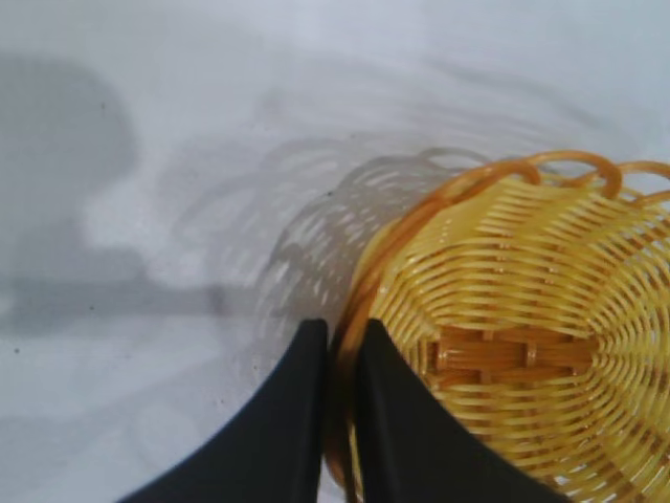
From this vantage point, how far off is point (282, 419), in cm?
8.1 cm
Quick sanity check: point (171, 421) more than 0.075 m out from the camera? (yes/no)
Yes
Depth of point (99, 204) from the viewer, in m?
0.139 m
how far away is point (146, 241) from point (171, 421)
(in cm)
4.9 cm
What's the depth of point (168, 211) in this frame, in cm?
14.6 cm
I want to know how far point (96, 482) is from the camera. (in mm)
139 mm
